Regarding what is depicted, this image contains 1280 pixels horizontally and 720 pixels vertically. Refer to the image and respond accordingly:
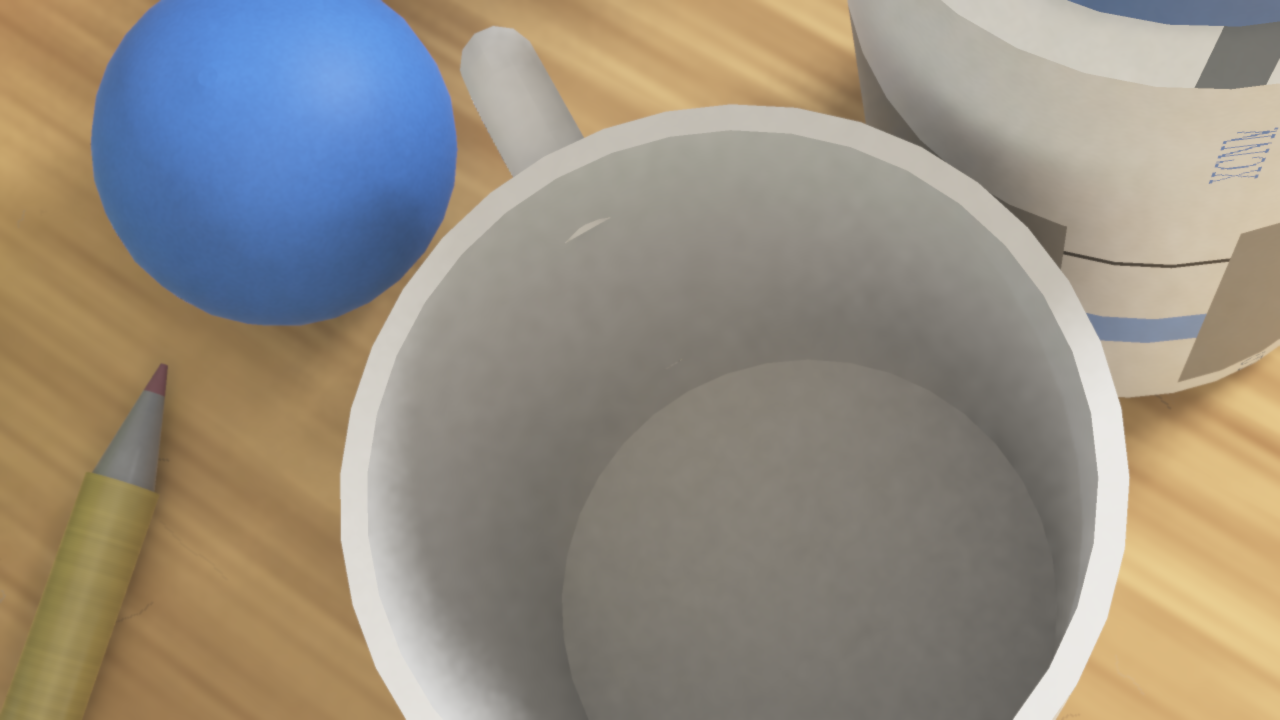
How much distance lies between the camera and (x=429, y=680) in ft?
0.665

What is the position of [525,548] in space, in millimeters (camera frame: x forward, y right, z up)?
(274, -17, -27)

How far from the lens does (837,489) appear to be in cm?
29.6

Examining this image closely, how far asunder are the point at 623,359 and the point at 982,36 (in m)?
0.103

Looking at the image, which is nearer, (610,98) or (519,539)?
(519,539)

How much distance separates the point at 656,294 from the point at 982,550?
0.234 ft

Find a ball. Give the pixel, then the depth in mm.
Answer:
[274, 153], 272 mm

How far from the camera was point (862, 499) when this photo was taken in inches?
11.61

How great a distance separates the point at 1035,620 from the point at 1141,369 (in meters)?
0.042

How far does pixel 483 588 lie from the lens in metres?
0.249

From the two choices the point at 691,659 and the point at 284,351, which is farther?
the point at 284,351

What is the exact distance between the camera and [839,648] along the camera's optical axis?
0.290 m

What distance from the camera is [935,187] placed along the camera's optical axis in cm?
20.1

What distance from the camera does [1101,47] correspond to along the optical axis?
0.174 metres

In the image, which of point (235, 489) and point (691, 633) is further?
point (235, 489)

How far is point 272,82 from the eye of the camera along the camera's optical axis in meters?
0.273

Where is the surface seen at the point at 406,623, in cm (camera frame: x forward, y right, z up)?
(20.6, -2.5, -2.9)
